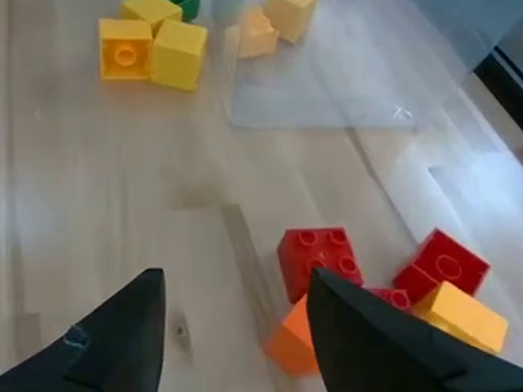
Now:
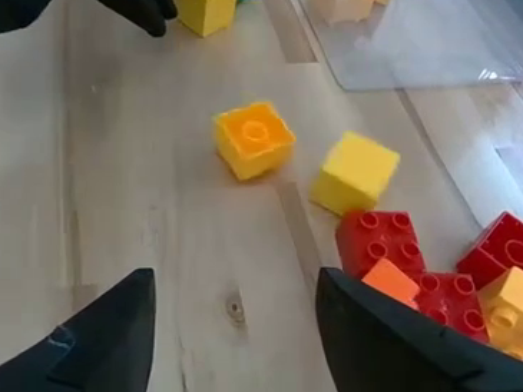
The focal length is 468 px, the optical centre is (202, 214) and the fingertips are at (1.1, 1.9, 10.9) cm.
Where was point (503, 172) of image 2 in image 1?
[436, 190]
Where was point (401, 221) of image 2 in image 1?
[338, 237]
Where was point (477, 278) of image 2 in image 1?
[412, 293]
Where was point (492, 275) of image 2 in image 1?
[425, 289]
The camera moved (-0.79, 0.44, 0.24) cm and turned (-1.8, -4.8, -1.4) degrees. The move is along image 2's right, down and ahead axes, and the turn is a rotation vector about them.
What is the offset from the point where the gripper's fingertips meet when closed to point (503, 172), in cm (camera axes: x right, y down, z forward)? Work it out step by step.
Same point in image 1: (436, 190)
Lens distortion: small, but the parallax is too slight for a reliable depth
Estimated depth ≈ 27.4 cm
Right of the camera ≈ 17.8 cm
Down from the camera ≈ -2.5 cm
Offset = (right, down, depth) - fingertips = (17.8, -2.5, 27.4) - (1.1, 1.9, 10.9) = (16.7, -4.4, 16.5) cm
Between the fingers? no
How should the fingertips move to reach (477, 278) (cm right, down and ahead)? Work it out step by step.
Same point in image 1: (412, 293)
Lens distortion: small, but the parallax is too slight for a reliable depth
Estimated depth ≈ 22.1 cm
Right of the camera = (x - centre x) × depth / focal length = (477 - 202) × 22.1 / 468 = 13.0 cm
Down from the camera = (y - centre y) × depth / focal length = (278 - 214) × 22.1 / 468 = 3.0 cm
Offset = (right, down, depth) - fingertips = (13.0, 3.0, 22.1) - (1.1, 1.9, 10.9) = (11.9, 1.1, 11.2) cm
Between the fingers? no
